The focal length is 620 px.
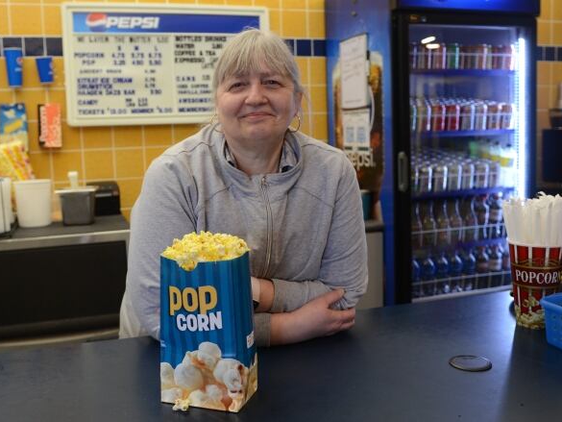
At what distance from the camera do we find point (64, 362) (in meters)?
1.32

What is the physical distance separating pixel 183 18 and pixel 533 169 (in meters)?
2.15

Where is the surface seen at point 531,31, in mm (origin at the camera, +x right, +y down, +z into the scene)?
(1333, -957, 3393)

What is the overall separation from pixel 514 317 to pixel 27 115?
8.78 feet

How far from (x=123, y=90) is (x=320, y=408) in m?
2.72

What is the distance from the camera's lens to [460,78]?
3.75 m

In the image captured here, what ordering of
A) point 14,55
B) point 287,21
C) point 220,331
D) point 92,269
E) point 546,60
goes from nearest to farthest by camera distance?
point 220,331, point 92,269, point 14,55, point 287,21, point 546,60

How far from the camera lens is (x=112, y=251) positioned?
2.67 metres

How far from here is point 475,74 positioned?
365 centimetres

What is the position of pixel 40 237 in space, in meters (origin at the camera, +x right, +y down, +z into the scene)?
(-1.01, 0.11, 2.55)

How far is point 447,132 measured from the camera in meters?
3.48

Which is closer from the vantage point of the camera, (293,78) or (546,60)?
(293,78)

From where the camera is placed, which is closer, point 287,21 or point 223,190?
point 223,190

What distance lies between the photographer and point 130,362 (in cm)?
132

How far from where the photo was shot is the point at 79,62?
10.9 ft

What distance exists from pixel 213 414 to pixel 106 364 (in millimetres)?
343

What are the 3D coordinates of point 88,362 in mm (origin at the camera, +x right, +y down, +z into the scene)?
(-414, 327, 1319)

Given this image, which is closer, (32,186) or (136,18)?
(32,186)

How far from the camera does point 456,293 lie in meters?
3.67

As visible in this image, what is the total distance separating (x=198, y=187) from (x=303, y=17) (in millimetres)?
2533

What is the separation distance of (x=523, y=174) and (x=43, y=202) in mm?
2582

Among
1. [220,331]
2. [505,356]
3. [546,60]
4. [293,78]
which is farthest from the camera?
[546,60]

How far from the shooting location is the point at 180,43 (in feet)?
11.5
